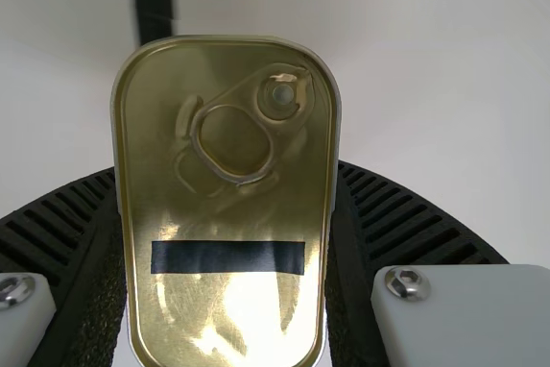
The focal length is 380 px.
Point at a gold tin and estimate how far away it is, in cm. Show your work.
Position in the image: (227, 120)
Opposite edges: (119, 206), (331, 206)
Size in pixels = 331 - 119 = 212 px
Real size ≈ 5.0 cm
Depth = focal length × real size / size in pixels = 380 × 5.0 / 212 = 9.0 cm
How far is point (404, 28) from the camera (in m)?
0.19
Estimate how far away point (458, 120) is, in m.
0.20
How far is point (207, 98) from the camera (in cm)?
8.5
